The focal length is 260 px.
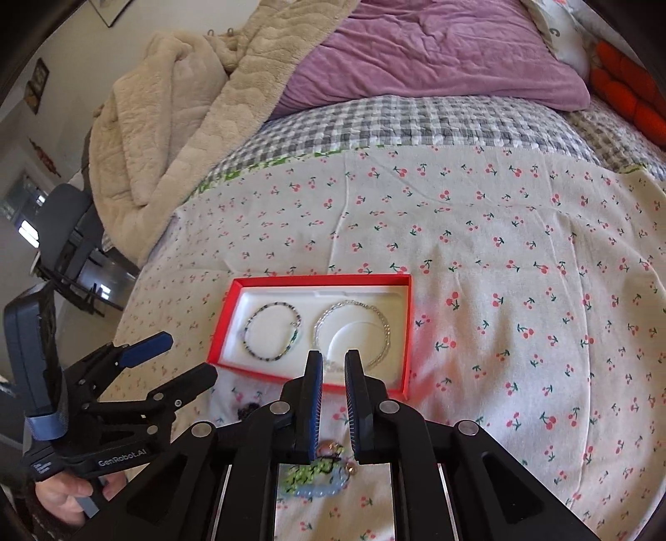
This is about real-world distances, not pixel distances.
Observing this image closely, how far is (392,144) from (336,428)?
0.359 meters

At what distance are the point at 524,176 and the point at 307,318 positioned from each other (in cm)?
31.8

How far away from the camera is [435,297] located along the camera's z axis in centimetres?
23.0

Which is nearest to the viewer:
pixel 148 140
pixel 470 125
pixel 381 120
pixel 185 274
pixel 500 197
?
pixel 500 197

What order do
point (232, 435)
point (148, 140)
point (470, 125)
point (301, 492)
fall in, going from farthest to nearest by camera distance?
point (148, 140), point (470, 125), point (301, 492), point (232, 435)

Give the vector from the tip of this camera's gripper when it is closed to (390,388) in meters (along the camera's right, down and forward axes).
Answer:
(0.040, 0.035, 0.049)

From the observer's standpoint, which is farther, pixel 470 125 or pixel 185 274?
pixel 185 274

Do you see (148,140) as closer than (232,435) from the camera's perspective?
No

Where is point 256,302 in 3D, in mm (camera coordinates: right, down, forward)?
(-79, 10, 254)

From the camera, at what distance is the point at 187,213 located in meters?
0.477

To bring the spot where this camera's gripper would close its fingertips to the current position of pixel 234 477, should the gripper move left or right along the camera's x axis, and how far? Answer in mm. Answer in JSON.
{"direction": "left", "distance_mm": 26}

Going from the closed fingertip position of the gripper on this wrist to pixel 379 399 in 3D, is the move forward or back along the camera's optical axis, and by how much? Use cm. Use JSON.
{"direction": "back", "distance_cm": 4.3}

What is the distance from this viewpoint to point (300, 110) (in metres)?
0.487

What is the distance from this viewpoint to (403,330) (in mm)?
195

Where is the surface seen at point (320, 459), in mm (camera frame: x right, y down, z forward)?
(-12, 147, 192)

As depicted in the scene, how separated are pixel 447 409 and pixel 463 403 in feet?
0.045

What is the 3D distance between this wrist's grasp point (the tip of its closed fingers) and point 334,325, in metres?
0.089

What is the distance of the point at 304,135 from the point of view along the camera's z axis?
1.253 feet

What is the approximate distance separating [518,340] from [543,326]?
3.7 cm

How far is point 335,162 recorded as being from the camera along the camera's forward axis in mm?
331

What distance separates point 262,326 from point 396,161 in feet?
0.867

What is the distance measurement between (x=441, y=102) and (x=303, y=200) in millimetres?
327

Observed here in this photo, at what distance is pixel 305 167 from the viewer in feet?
1.144

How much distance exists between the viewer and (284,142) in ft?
1.289

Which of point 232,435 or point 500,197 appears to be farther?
point 500,197

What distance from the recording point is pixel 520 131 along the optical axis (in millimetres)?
250

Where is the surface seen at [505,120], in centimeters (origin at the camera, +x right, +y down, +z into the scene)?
(26.9, -27.1, 26.7)
